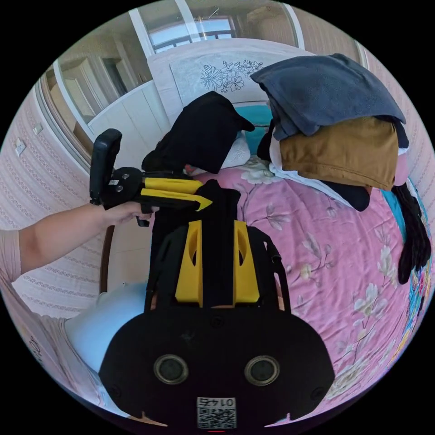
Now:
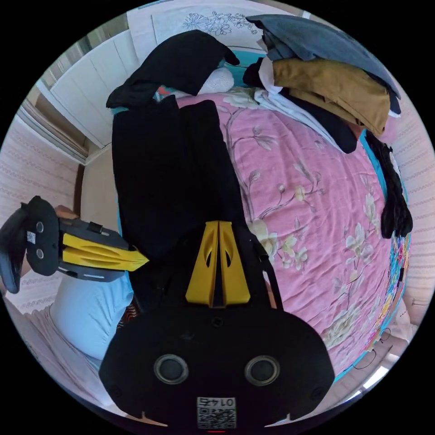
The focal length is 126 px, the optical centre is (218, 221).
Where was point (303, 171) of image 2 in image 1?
[311, 247]
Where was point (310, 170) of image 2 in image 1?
[319, 244]
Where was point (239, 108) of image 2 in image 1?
[255, 186]
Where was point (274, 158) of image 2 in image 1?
[284, 239]
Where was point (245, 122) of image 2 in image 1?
[260, 201]
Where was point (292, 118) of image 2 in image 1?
[306, 185]
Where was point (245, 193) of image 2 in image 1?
hidden
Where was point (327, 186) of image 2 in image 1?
[336, 258]
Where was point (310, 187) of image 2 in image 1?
[317, 263]
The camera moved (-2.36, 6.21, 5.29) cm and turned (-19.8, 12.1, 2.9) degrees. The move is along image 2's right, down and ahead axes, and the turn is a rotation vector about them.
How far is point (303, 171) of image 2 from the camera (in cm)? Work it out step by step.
Same point in image 1: (311, 247)
Lens distortion: too large to triangulate
Depth by eye ≈ 20.9 cm
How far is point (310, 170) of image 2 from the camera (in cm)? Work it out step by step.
Same point in image 1: (319, 244)
Lens distortion: too large to triangulate
Depth by eye ≈ 21.0 cm
